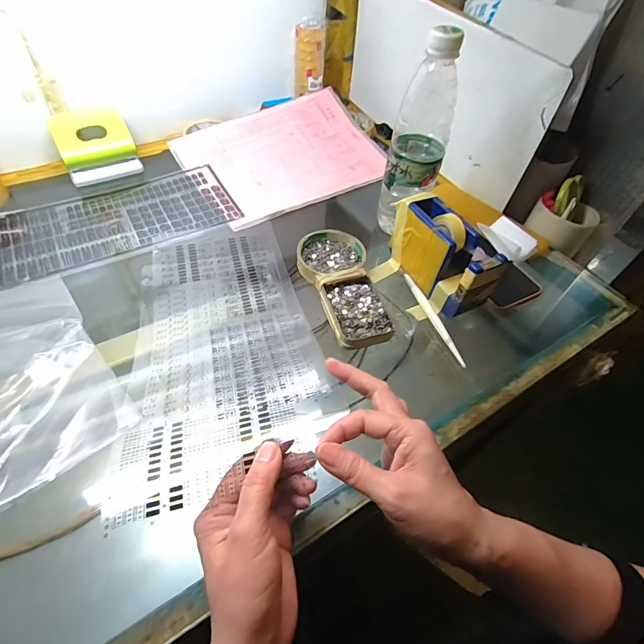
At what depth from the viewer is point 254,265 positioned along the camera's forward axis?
1.528 feet

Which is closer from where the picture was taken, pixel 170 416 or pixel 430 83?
pixel 170 416

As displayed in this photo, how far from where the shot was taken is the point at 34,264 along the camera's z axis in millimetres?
446

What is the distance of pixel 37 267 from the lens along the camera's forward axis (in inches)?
17.41

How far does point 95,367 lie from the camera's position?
0.360 m

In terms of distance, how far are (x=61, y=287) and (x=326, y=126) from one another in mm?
494

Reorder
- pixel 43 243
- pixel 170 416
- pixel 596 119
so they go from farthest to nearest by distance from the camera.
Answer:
pixel 596 119, pixel 43 243, pixel 170 416

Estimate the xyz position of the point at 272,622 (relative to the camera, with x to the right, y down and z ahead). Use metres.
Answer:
(-0.028, 0.172, 0.214)

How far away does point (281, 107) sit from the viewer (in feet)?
2.153

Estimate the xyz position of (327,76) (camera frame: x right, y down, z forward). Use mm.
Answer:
(11, -499, 760)

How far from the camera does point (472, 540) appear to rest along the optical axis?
235mm

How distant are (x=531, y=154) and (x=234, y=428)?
0.499 meters

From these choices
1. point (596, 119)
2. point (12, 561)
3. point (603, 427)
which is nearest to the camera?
point (12, 561)

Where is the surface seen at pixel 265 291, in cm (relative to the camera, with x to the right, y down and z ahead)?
(-6.6, -3.6, 43.9)

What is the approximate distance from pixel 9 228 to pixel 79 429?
0.327 meters

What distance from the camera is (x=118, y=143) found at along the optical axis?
21.93 inches

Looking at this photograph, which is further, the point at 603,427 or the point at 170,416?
the point at 603,427

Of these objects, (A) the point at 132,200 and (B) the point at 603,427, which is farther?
(B) the point at 603,427

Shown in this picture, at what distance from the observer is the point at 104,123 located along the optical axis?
0.542 meters

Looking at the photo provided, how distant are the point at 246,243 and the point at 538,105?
401 millimetres

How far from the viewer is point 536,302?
59.9 centimetres

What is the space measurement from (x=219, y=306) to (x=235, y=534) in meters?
0.250

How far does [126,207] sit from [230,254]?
180 mm
